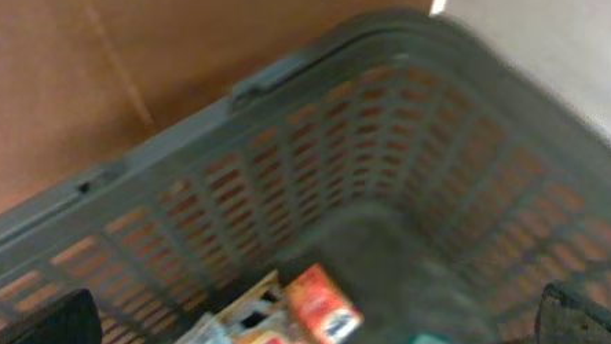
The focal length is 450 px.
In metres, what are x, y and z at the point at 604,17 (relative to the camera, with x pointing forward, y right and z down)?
(0.432, 0.303, -0.157)

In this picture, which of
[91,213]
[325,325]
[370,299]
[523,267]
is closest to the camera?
[91,213]

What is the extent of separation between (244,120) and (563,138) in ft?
0.71

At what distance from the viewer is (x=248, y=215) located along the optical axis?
0.41m

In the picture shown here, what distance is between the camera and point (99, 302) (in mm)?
353

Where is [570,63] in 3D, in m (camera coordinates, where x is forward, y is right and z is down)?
(0.492, 0.303, -0.124)

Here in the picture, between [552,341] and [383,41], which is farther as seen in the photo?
[383,41]

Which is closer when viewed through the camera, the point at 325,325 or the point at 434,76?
the point at 434,76

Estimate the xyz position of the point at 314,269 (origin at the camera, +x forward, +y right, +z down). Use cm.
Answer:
(47.0, 1.0, 10.1)

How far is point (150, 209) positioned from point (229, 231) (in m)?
0.10

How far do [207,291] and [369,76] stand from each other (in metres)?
0.27

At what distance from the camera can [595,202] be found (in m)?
0.29

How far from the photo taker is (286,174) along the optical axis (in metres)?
0.40

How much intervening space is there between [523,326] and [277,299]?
232 millimetres

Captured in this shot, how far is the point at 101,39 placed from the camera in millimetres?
369

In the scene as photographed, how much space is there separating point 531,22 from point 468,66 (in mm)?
251

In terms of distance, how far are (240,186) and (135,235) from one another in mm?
86

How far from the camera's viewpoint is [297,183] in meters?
0.42

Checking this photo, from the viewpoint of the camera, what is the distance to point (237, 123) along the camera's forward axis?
1.011 ft

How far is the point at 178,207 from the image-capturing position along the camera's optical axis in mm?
332

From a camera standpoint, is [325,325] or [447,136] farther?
[325,325]

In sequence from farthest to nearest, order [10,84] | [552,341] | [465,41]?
1. [10,84]
2. [465,41]
3. [552,341]

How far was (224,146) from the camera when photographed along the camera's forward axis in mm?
317
